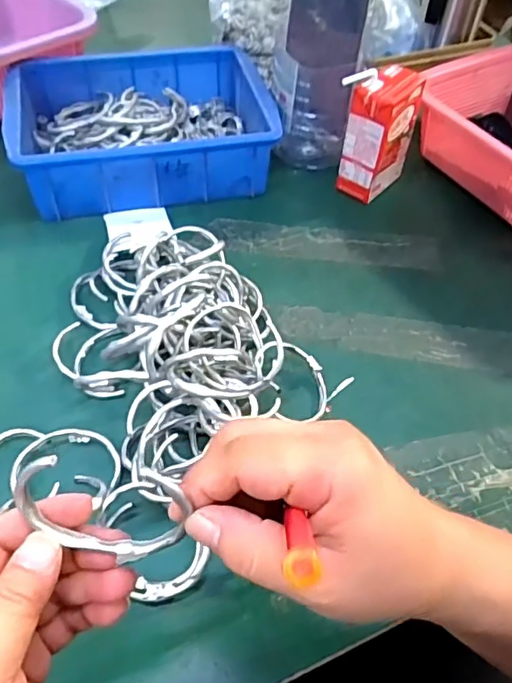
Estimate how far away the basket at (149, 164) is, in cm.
54.3
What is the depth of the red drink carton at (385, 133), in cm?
52.7
